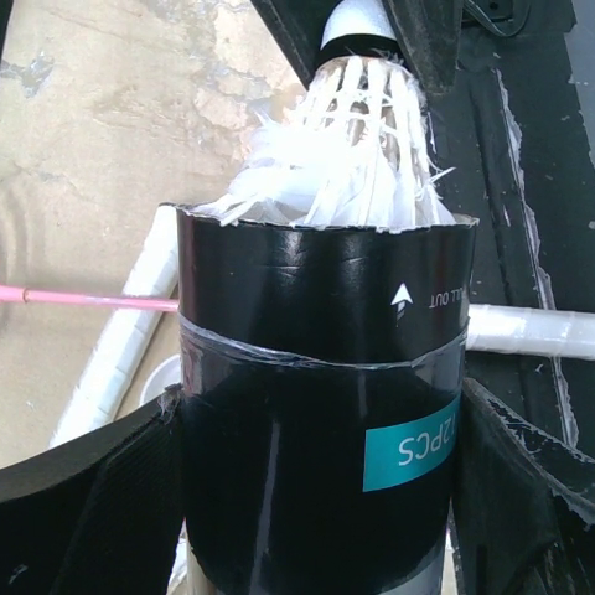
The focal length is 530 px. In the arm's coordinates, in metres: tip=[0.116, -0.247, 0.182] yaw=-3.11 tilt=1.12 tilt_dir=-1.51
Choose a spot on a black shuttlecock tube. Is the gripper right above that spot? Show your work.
Black shuttlecock tube: pixel (324, 310)
Going straight down, the gripper lands at: (335, 392)
Offset right in the picture ≈ 0.003 m
Offset up in the picture ≈ 0.007 m
Picture right, in the arm's axes = (cos(yaw), sin(yaw)) = (cos(-3.11), sin(-3.11)) = (-1.000, -0.032)
Picture up, in the arm's axes = (-sin(yaw), cos(yaw)) = (0.032, -1.000)
Move = offset right × picture right + offset up × picture up = 0.003 × (-1.000, -0.032) + 0.007 × (0.032, -1.000) = (-0.003, -0.007) m
New position = tip + move = (0.116, -0.247) + (-0.003, -0.007) = (0.113, -0.254) m
Distance to move = √((-0.003)² + (-0.007)²) = 0.008 m
Lined up (within 0.02 m)? 0.008 < 0.02, so yes
